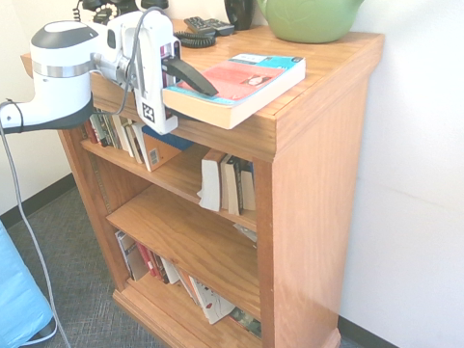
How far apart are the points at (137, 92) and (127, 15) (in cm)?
12.4
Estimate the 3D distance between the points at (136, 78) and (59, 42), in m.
0.131
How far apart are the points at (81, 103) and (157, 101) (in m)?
0.141
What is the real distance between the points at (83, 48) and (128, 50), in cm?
8.0
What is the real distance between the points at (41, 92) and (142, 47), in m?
0.195
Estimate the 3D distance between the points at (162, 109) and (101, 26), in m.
0.197
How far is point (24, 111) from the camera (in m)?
0.629
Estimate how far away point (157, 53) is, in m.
0.556
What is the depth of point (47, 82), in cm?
61.9
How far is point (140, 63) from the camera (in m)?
0.600
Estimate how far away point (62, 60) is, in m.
0.598
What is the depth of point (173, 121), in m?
0.652
